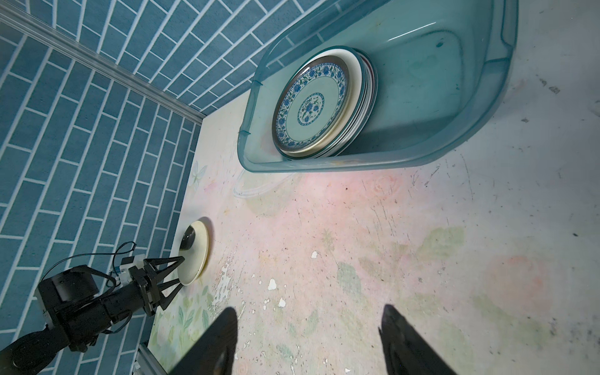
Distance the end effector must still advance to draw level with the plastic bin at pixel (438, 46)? 27.7 cm
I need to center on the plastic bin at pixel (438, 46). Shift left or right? Right
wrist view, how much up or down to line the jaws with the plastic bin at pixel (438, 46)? Up: 12.7 cm
